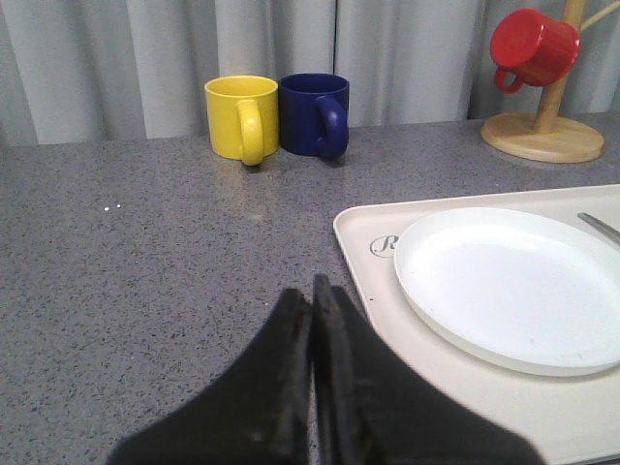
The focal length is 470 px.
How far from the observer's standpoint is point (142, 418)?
28.0cm

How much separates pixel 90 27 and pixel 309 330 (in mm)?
610

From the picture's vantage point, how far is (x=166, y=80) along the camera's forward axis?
612mm

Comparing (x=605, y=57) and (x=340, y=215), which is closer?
(x=340, y=215)

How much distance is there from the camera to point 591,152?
0.583 m

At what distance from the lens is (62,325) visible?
13.56 inches

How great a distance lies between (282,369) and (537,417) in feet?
0.852

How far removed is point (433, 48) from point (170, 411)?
0.551 meters

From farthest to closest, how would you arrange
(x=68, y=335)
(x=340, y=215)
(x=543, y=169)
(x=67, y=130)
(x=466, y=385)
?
(x=67, y=130)
(x=543, y=169)
(x=340, y=215)
(x=68, y=335)
(x=466, y=385)

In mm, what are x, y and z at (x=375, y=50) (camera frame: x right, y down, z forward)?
(86, -215, 639)

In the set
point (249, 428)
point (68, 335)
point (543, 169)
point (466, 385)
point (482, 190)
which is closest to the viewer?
point (249, 428)

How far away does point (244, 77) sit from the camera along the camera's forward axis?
24.23 inches

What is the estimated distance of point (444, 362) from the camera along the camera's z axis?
31.4cm

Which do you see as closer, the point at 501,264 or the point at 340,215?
the point at 501,264

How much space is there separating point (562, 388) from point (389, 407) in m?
0.283

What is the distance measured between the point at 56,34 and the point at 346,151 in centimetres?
37.3

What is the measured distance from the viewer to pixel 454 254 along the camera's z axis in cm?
41.3

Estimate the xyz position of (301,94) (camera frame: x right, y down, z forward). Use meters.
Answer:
(-0.011, -0.136, 0.554)

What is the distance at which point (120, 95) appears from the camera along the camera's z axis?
63.9 cm

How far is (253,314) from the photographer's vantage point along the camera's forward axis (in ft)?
1.157

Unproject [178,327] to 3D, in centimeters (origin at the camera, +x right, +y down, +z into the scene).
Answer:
(-9.4, 8.4, 34.1)

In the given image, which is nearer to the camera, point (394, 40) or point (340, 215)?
point (340, 215)

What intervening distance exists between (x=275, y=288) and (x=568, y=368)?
0.208 metres
